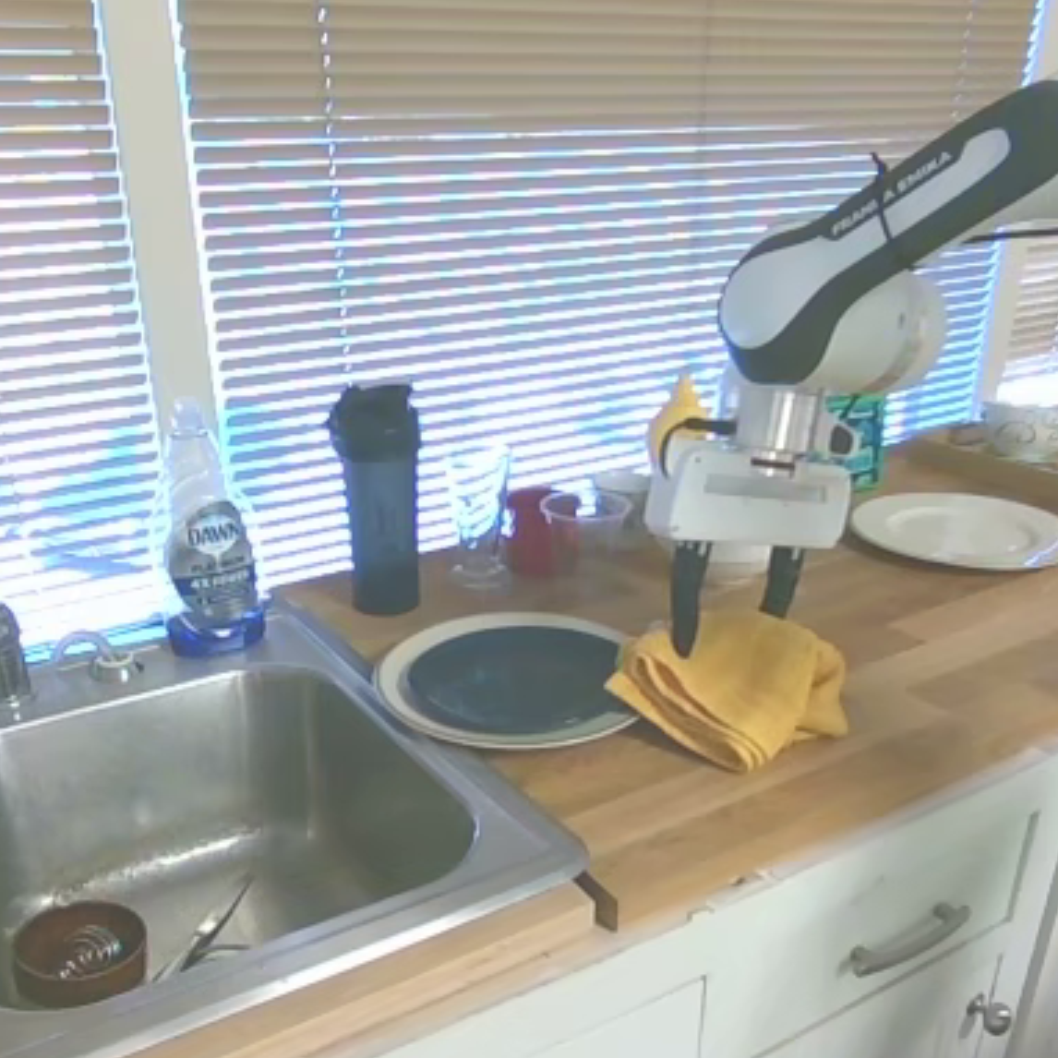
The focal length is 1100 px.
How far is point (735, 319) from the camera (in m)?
0.77
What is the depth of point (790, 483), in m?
0.92
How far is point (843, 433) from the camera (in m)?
0.91
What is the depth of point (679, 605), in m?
0.93
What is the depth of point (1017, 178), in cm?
63.0
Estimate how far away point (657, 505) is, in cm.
88.0
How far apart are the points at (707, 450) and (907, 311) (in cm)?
17.2
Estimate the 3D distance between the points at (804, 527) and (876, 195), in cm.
31.0
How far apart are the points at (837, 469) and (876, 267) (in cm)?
25.9
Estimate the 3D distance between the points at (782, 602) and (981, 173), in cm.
39.7
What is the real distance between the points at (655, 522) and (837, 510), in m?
0.19
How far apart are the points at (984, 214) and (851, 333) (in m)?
0.12
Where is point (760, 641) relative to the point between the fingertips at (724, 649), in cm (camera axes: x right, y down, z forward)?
3.6, -0.7, 1.7
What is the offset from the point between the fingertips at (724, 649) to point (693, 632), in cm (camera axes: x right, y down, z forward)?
-3.5, -1.4, -3.6
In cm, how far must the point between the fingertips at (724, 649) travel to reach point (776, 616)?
5.5
